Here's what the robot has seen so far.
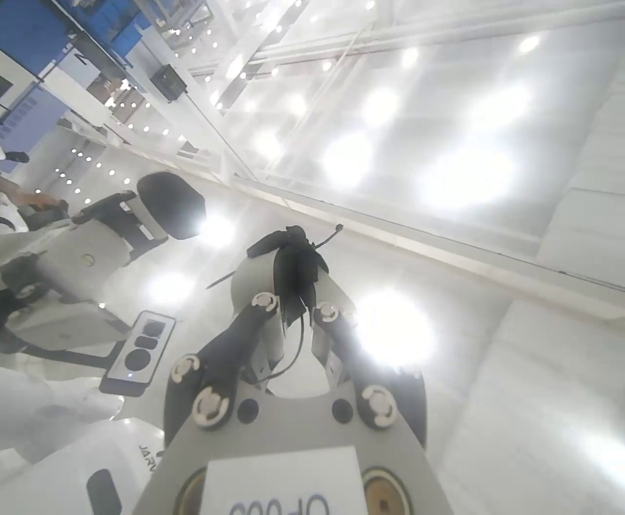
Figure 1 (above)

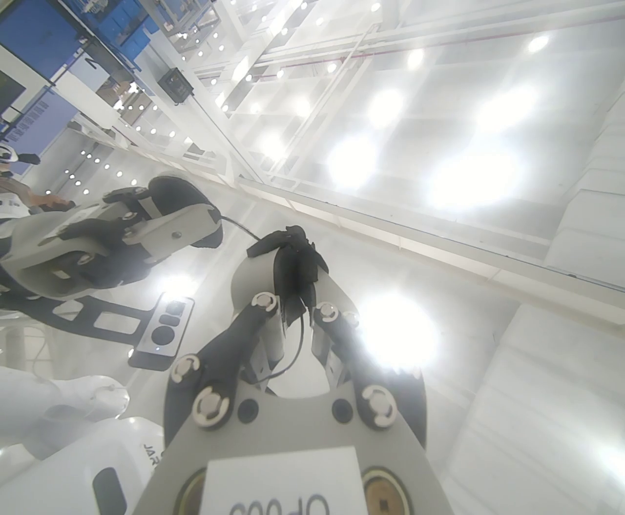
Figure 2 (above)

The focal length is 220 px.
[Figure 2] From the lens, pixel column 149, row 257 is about 0.6ft away.
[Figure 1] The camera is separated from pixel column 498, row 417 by 5.4ft.
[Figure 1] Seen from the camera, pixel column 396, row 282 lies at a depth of 8.6ft.
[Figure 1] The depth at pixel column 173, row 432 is 0.2ft.
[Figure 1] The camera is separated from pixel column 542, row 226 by 6.6ft.
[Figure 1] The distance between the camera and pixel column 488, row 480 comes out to 4.9ft.
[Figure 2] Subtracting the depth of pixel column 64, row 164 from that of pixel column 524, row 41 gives -8.6ft.
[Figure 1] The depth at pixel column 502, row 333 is 6.4ft.
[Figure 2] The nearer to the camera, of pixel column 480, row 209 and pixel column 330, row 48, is pixel column 480, row 209.
